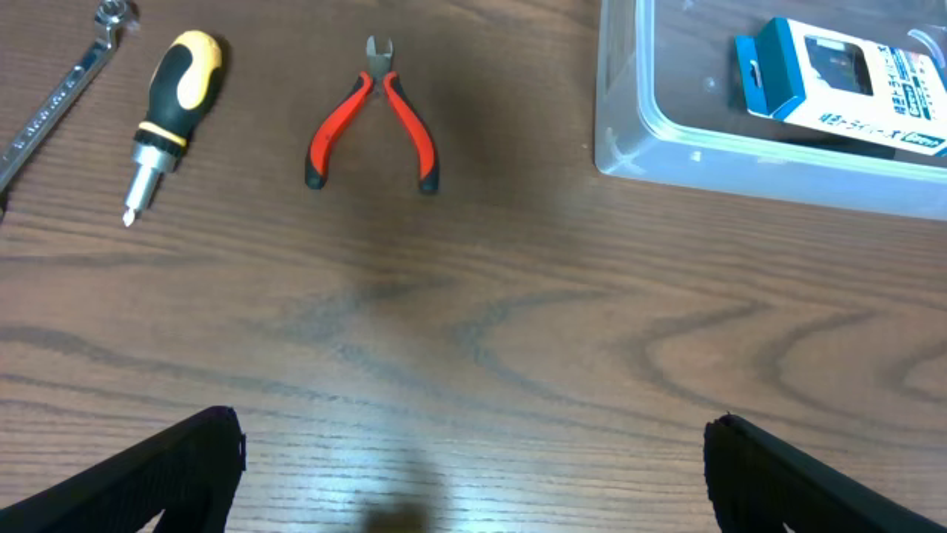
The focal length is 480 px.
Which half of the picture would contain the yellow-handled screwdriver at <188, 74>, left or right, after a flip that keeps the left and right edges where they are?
Left
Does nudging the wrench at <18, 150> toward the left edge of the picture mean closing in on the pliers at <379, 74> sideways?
No
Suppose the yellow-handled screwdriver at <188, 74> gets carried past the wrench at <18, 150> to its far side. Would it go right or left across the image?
Left
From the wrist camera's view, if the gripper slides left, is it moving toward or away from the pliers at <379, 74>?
Toward
